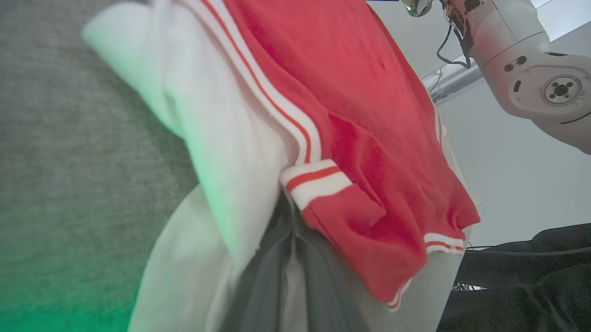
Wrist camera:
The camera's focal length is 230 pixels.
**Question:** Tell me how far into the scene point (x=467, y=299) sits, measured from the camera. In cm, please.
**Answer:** About 48.0 centimeters.

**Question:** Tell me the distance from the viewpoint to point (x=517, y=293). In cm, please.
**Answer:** About 44.4 centimeters.

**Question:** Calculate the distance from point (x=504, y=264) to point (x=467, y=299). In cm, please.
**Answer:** About 17.0 centimeters.

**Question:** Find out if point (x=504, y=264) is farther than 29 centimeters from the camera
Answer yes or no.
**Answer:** Yes.

